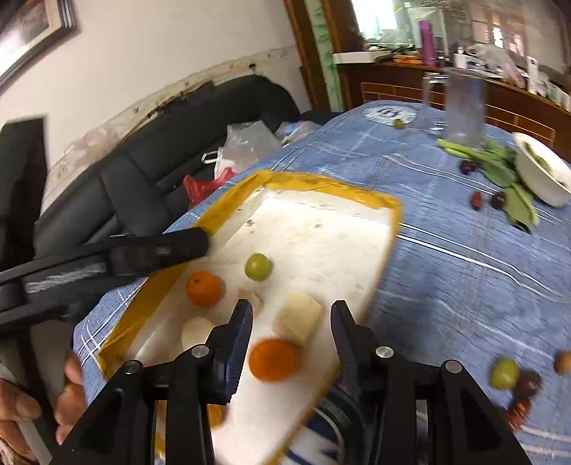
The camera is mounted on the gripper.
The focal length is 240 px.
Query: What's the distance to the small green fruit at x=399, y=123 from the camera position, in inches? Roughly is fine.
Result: about 16 in
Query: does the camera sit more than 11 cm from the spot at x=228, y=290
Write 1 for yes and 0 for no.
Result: 1
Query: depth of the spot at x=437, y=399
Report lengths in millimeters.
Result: about 52 mm
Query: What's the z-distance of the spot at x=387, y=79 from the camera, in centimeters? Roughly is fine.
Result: about 89 cm
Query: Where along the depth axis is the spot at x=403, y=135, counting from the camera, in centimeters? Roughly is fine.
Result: about 40 cm
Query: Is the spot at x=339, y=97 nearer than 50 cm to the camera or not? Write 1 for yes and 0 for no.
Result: 0
